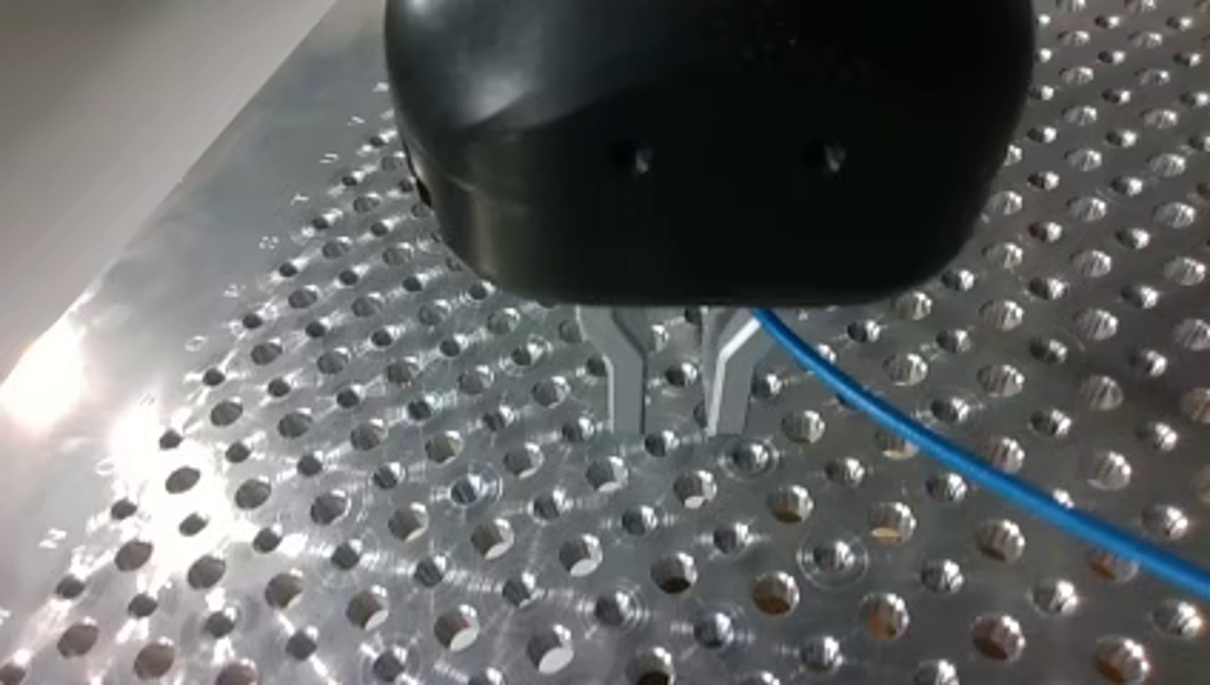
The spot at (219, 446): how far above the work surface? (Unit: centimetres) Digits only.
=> 0.0
